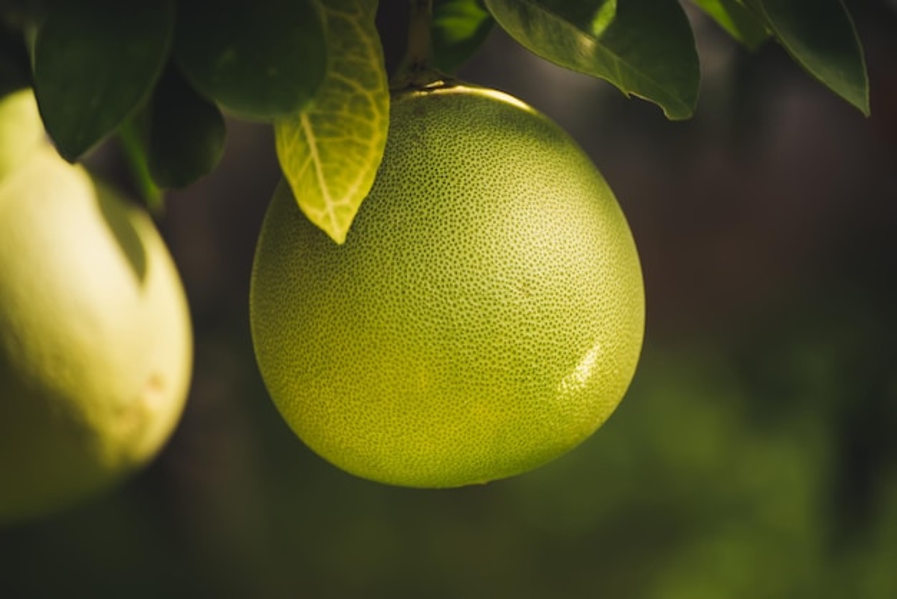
> I'd like the distance from the camera to point (x=50, y=265).
818 mm.
> Along the viewing direction, how far away is the green leaf at pixel (x=182, y=132)?
648 mm.
> Please tell me the depth of point (x=589, y=324) as seen from the camera.
636 mm.
